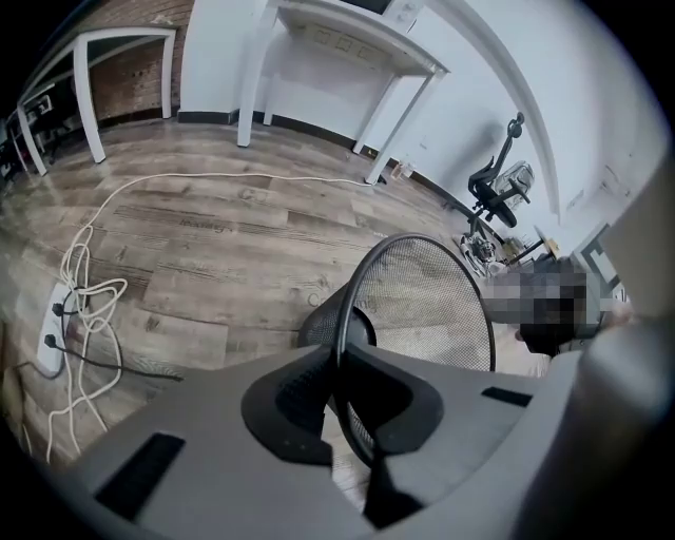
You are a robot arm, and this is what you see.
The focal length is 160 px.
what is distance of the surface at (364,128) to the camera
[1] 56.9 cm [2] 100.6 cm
2
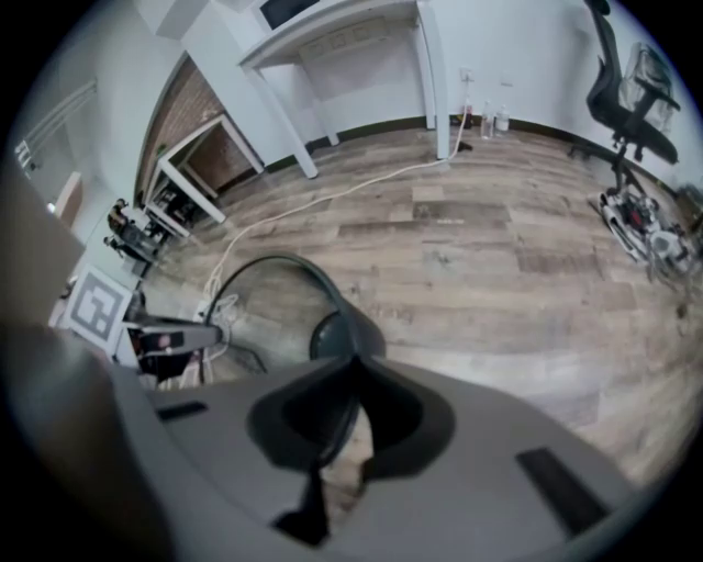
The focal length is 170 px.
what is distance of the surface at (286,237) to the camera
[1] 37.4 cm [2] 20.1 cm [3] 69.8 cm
3
